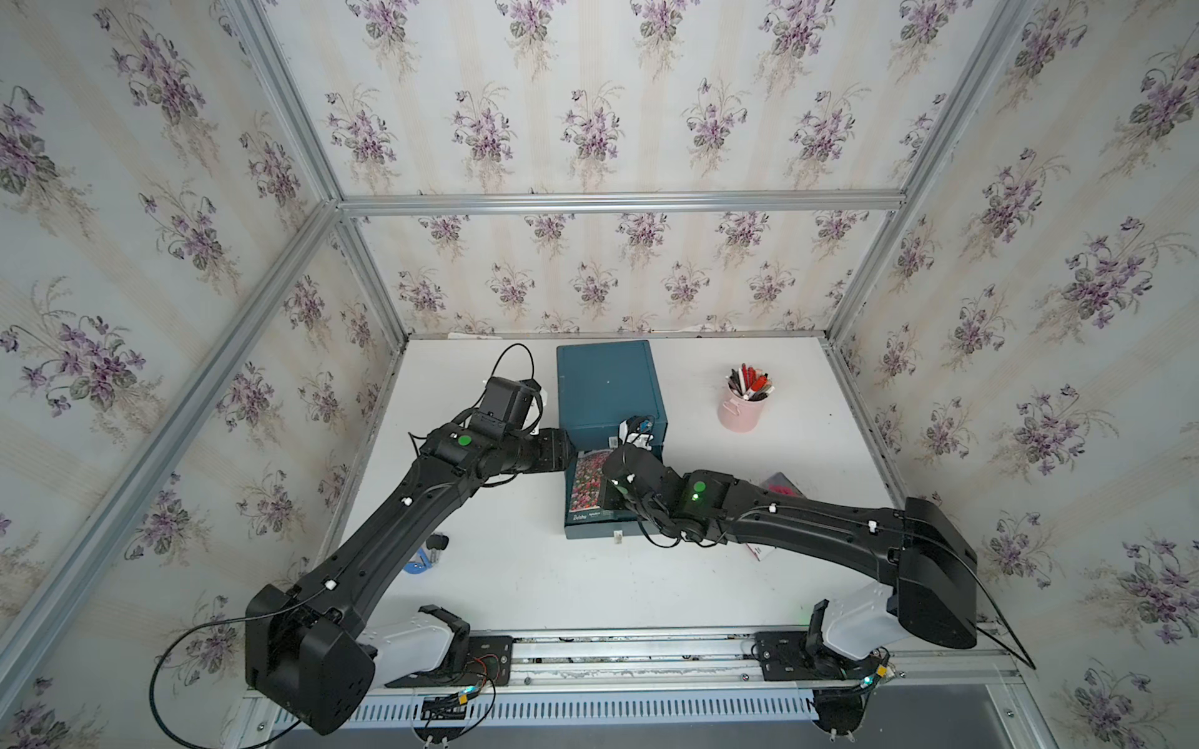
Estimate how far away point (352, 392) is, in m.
1.053
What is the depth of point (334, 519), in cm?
94.9
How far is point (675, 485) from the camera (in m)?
0.602
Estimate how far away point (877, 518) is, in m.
0.460
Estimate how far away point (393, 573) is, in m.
0.455
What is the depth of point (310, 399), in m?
0.904
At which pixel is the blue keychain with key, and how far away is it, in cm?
(436, 543), 84.3 cm
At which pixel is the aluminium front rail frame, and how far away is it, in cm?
(637, 678), 73.6 cm
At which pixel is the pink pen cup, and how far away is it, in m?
(739, 414), 0.973 m
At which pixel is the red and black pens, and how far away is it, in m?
(744, 381), 1.001 m
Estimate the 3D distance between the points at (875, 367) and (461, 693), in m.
1.101
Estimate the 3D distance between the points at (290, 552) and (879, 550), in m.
0.940
